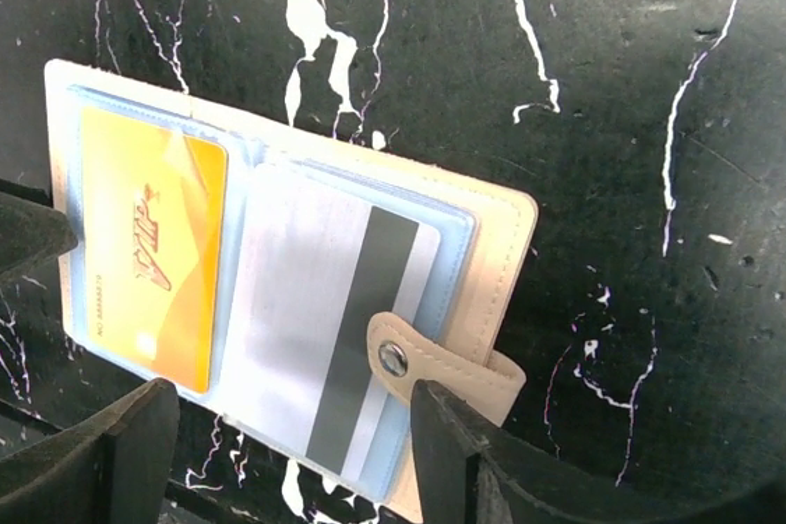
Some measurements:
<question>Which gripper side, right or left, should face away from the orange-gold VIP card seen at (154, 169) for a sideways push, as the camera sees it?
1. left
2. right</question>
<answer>2</answer>
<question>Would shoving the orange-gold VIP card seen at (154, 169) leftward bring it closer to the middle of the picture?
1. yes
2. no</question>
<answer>2</answer>
